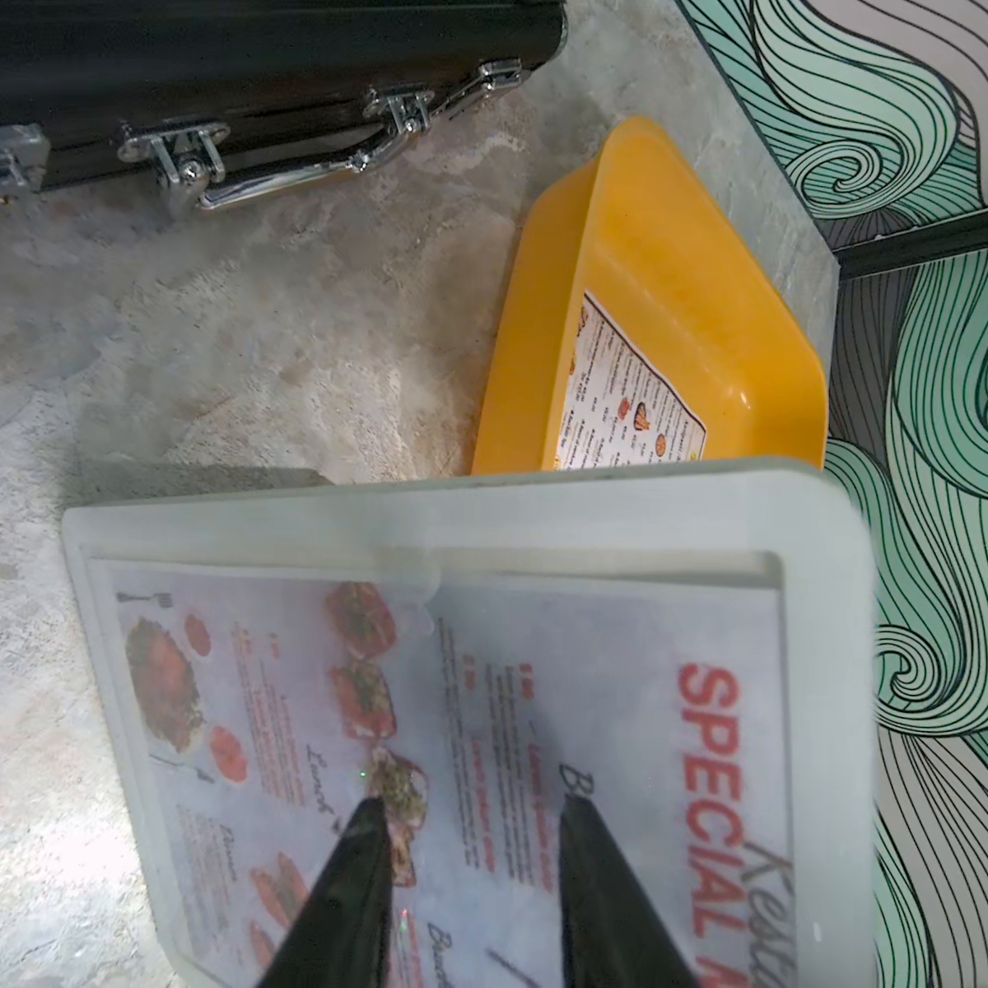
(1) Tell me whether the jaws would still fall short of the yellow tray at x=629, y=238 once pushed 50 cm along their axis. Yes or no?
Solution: no
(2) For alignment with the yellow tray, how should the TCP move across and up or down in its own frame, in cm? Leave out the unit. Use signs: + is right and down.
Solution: 10.3, -7.0
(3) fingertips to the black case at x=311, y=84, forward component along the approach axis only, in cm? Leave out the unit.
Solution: 16.3
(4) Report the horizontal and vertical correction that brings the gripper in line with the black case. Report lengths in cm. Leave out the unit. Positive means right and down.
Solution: -5.4, -12.2
